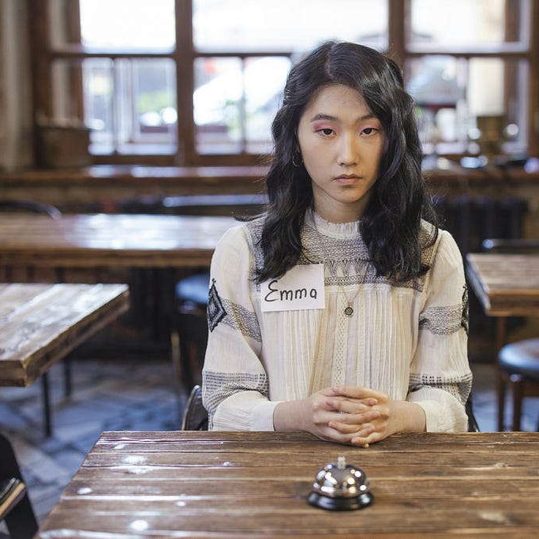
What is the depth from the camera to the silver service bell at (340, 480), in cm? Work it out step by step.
Edges: (307, 497), (373, 497)
Real size across the line of sight ≈ 7.7 cm
Size in pixels = 373 - 307 = 66 px
Focal length ≈ 890 px
Depth = focal length * real size / size in pixels = 890 * 7.7 / 66 = 103.8 cm
